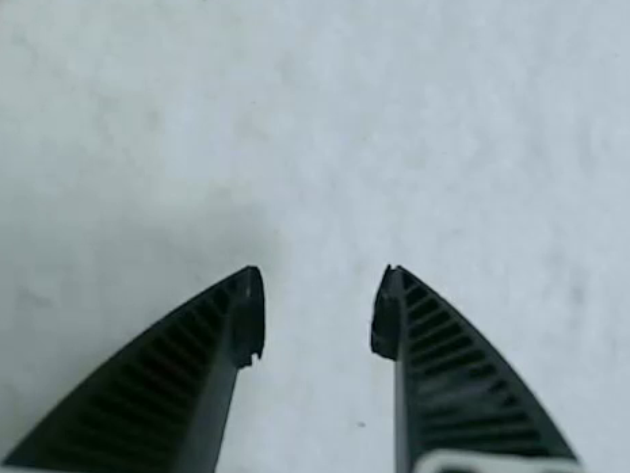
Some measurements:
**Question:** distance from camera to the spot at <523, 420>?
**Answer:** About 9.1 cm.

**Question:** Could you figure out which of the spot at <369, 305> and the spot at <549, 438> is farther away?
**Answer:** The spot at <369, 305>.

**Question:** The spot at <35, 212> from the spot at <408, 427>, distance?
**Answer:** About 12.6 cm.

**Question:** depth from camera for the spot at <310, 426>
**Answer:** About 18.2 cm.

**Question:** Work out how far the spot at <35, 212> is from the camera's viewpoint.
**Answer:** About 17.0 cm.

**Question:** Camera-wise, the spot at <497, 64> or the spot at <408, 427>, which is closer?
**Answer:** The spot at <408, 427>.

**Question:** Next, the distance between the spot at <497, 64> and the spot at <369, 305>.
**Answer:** About 10.8 cm.

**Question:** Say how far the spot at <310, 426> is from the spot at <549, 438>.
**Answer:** About 10.4 cm.

